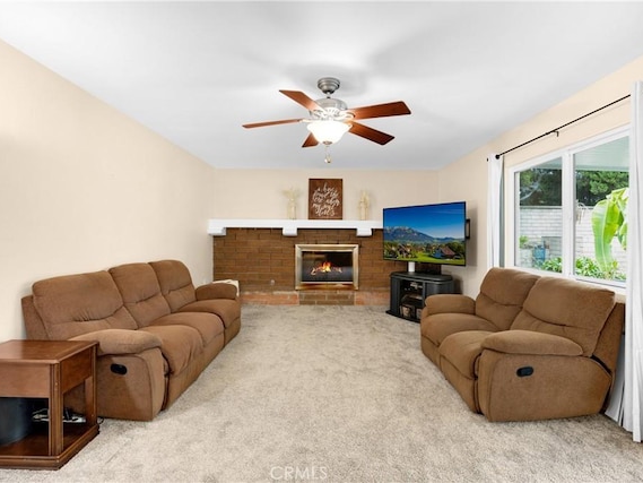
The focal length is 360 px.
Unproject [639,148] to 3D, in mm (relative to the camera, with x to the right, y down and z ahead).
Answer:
(1941, -566, 2164)

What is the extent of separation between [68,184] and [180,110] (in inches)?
45.6

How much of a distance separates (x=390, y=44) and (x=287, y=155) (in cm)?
312

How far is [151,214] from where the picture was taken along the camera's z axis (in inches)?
158

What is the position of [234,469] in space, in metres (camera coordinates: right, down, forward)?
(-0.46, 1.20, 1.87)

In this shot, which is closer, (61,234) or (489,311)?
(61,234)

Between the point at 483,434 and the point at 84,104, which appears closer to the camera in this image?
the point at 483,434

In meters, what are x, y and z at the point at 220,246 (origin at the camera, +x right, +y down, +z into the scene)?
(-1.74, 0.08, 6.19)

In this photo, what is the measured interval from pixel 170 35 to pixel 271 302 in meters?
4.71

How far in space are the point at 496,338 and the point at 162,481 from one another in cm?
209

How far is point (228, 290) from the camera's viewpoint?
438 centimetres

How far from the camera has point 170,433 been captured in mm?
2207

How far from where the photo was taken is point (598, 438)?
217cm

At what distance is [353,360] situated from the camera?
3.49 m

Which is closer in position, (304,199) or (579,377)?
(579,377)

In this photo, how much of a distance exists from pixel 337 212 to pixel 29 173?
4.39m

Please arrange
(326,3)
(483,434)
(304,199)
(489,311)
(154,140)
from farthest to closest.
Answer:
(304,199) > (154,140) > (489,311) > (483,434) > (326,3)

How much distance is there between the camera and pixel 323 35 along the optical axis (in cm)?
205

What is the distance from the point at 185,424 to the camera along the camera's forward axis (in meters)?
2.31

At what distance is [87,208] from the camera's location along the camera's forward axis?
2.98 m

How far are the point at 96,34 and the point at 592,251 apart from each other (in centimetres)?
385

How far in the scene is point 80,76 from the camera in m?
2.63

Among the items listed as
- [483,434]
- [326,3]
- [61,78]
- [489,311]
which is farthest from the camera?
[489,311]
